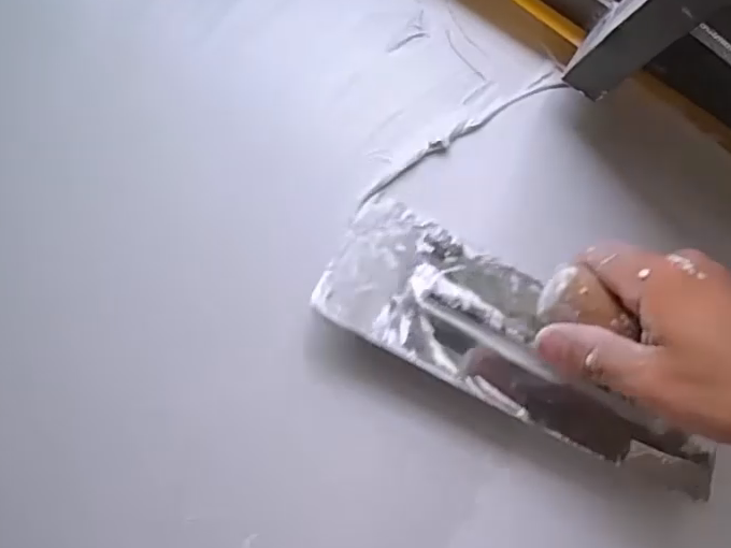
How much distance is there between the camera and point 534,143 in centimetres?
37.3

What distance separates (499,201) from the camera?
0.366 m

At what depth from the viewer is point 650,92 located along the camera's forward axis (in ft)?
1.224

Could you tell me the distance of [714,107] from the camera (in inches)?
13.98

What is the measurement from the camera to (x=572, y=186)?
375 millimetres

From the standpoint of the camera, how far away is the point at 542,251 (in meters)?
0.364

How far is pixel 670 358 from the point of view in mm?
249

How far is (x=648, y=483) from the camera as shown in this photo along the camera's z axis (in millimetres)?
336

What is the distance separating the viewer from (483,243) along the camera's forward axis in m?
0.361
